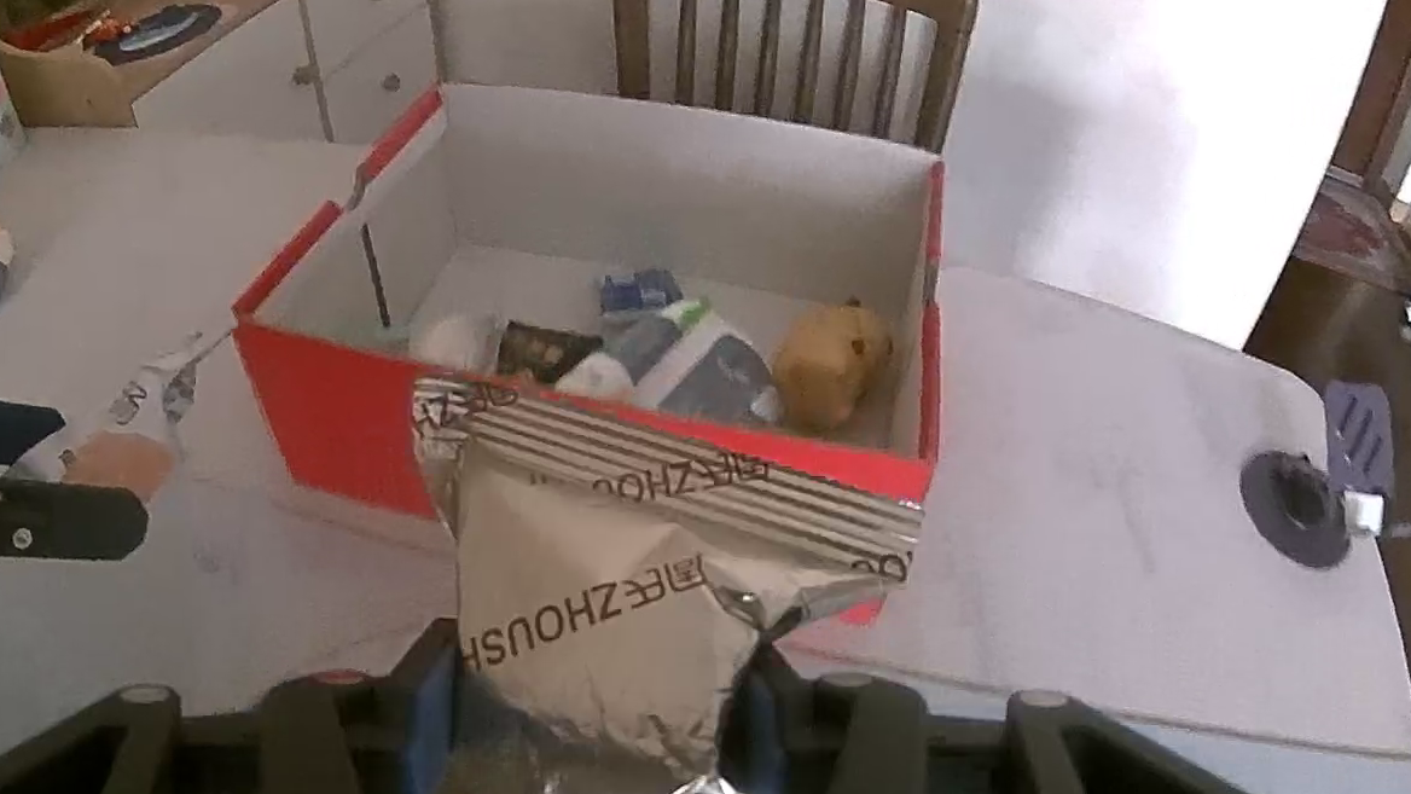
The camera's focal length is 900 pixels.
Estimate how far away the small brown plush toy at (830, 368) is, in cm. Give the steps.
Physical size ≈ 5.0 cm
Edge pixels: (783, 340), (871, 393)
Apparent size = √((871 - 783)² + (393 - 340)²) = 103 px
Distance from the camera = focal length · physical size / apparent size = 900 · 5.0 / 103 = 43.7 cm
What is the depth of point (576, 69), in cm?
123.0
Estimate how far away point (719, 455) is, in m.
0.147
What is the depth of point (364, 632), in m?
0.371
